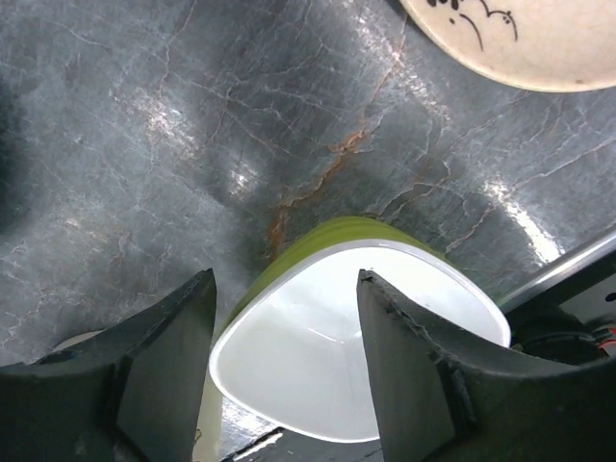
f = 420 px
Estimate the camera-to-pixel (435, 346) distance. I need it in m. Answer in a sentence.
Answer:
From where the picture was taken, pixel (435, 346) is about 0.081 m away.
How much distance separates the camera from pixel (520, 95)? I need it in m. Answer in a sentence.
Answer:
The estimated depth of pixel (520, 95) from the camera is 0.156 m.
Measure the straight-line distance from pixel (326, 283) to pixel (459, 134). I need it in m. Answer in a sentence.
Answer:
Between pixel (326, 283) and pixel (459, 134), the distance is 0.084 m.
